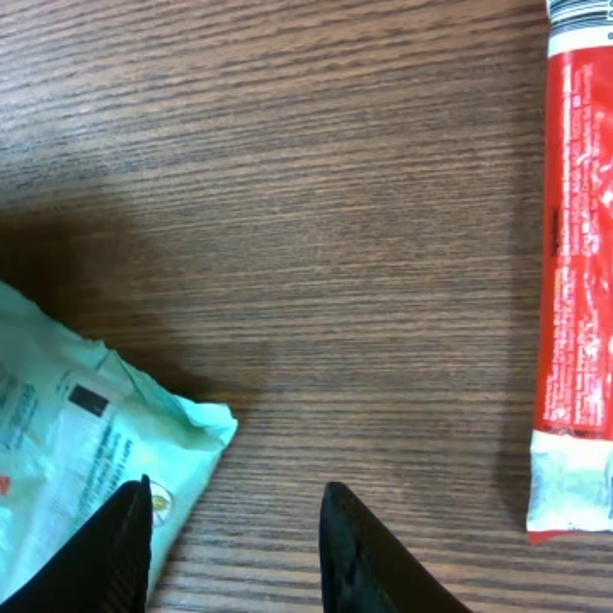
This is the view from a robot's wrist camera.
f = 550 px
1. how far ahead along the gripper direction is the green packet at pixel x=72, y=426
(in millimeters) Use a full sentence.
In the gripper's forward direction, the gap from the tips to the green packet at pixel x=72, y=426 measures 46 millimeters.
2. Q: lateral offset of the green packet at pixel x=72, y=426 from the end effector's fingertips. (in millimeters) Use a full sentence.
Laterally, the green packet at pixel x=72, y=426 lies away from the gripper tips by 43 millimeters left.
